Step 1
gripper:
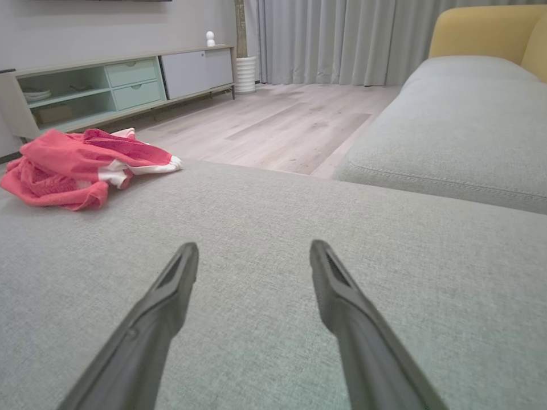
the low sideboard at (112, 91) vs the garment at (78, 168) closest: The garment
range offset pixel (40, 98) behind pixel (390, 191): 123 cm
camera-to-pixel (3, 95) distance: 151 cm
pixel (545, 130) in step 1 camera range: 56 cm
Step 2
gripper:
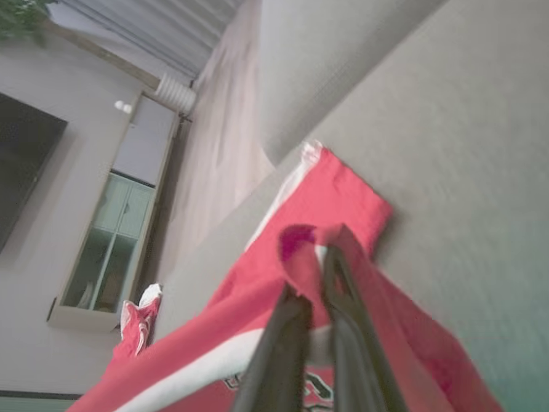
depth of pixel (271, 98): 56 cm
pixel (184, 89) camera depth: 337 cm
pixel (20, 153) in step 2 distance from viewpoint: 237 cm
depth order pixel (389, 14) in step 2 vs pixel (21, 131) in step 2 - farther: Pixel (21, 131) in step 2
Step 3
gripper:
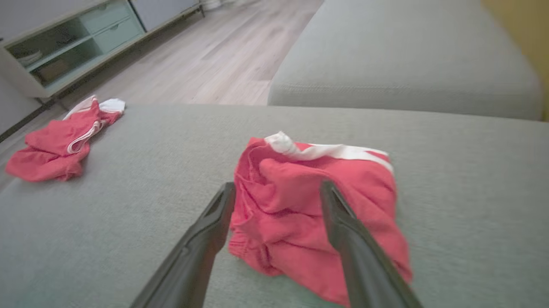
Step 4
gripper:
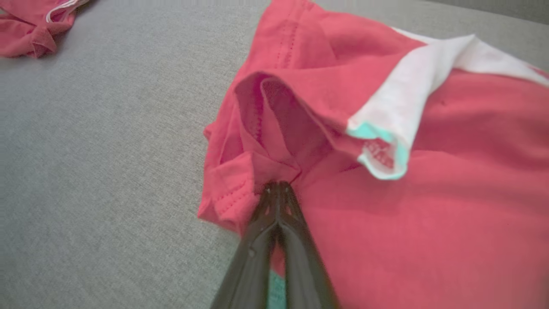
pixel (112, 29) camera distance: 26 cm
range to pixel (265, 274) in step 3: 18 cm
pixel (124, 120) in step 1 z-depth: 231 cm
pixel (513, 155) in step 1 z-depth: 48 cm
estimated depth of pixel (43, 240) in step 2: 223 cm
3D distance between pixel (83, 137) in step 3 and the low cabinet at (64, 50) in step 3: 178 cm
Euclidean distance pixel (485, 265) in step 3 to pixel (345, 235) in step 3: 17 cm
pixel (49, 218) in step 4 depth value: 15 cm
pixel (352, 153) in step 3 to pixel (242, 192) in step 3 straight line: 12 cm
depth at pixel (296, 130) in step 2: 51 cm
